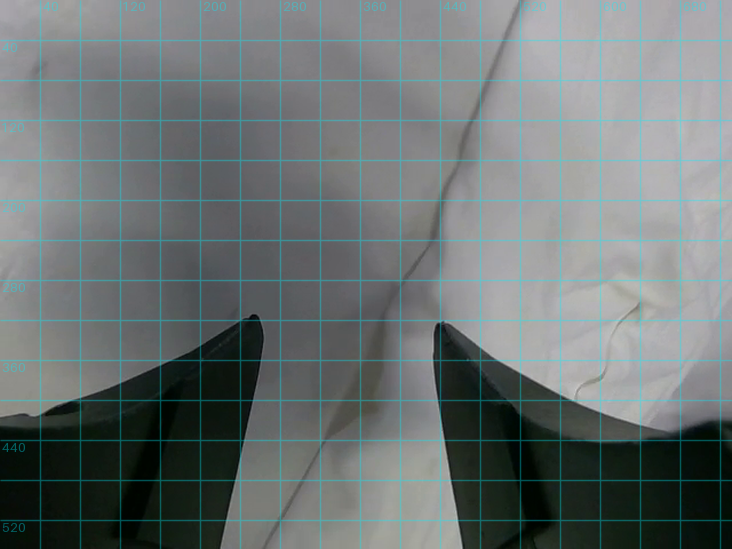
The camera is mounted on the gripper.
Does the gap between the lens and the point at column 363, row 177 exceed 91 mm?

Yes.

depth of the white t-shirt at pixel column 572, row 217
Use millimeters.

214

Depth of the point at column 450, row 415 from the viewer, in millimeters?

122

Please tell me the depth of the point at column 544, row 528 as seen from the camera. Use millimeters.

64

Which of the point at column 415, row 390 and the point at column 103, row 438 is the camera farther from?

point at column 415, row 390

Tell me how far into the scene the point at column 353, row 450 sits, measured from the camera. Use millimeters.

205

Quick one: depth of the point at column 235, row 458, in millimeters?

123

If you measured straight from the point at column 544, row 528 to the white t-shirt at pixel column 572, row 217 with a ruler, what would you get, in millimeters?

180

